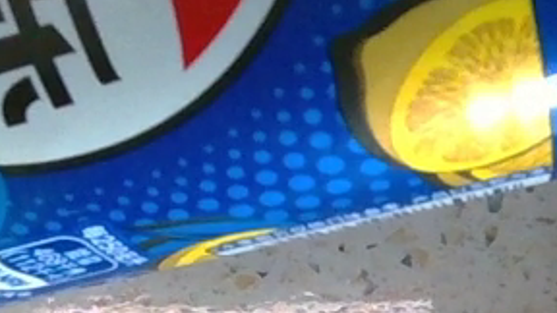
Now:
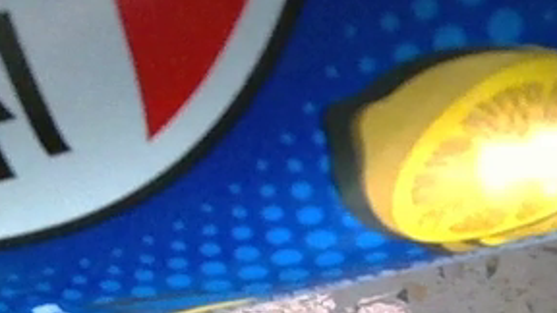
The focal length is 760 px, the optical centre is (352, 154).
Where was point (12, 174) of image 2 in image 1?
[70, 101]
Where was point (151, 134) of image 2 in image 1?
[187, 64]
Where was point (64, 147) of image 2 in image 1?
[115, 77]
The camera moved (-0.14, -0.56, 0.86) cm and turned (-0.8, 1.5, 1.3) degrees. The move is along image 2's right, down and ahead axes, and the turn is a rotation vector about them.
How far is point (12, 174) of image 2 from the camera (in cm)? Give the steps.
Same point in image 1: (70, 101)
Lens distortion: small
Without the rotation = (70, 101) rotated by (0.8, -1.5, -1.3) degrees = (46, 96)
Shift in y = 96 − 174 = -78 px
Pixels from centre = 96 − 154 = -58 px
Depth = (focal length × move down − pixels from centre × move ahead) / shift = (760 × (-0.56) − (-58) × 0.86) / (-78) = (-425.6 − (-49.88)) / (-78) = -375.72 / (-78) = 4.8 cm
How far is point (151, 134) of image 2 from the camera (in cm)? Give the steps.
Same point in image 1: (187, 64)
Lens distortion: small
Without the rotation = (187, 64) rotated by (0.8, -1.5, -1.3) degrees = (164, 57)
Shift in y = 57 − 134 = -77 px
Pixels from centre = 57 − 154 = -97 px
Depth = (focal length × move down − pixels from centre × move ahead) / shift = (760 × (-0.56) − (-97) × 0.86) / (-77) = (-425.6 − (-83.42)) / (-77) = -342.18 / (-77) = 4.4 cm
